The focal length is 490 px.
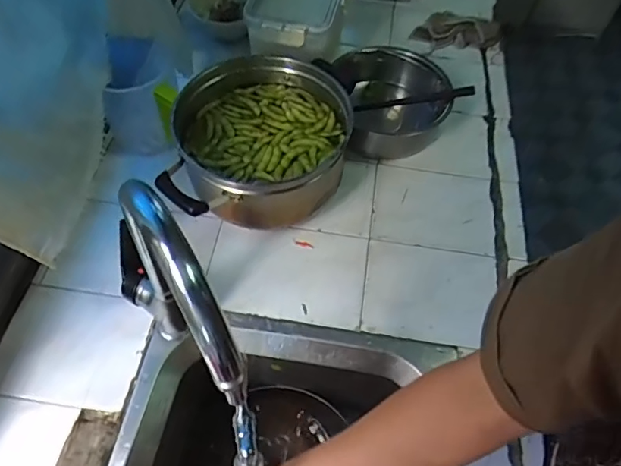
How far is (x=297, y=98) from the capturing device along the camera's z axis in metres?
0.77

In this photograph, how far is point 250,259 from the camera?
27.57 inches

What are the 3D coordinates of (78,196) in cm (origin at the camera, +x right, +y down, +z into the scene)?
(-29.7, -4.6, 63.5)

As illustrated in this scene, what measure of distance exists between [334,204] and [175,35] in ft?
1.12

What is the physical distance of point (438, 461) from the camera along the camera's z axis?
15.86 inches

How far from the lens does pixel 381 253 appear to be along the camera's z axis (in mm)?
729

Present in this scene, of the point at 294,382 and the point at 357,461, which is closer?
the point at 357,461

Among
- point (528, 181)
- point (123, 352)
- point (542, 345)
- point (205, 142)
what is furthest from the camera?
point (528, 181)

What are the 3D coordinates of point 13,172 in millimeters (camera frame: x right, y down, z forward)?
(-322, -65, 539)

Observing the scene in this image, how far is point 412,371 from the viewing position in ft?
2.06

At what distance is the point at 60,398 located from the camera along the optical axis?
2.008ft

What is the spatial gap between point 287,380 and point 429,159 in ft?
1.40

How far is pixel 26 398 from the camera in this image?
0.61m

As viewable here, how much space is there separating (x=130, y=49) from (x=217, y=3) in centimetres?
29.4

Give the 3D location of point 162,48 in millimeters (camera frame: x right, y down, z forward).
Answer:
(-224, -280, 751)

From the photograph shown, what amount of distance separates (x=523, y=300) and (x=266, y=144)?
434 millimetres

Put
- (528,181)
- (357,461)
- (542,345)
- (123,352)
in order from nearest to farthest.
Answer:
(542,345)
(357,461)
(123,352)
(528,181)

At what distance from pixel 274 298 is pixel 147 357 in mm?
178

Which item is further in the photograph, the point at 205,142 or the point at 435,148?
the point at 435,148

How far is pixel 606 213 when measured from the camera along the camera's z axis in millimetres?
1690

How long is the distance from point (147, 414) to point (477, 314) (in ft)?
1.47

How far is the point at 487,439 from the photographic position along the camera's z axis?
39.4cm
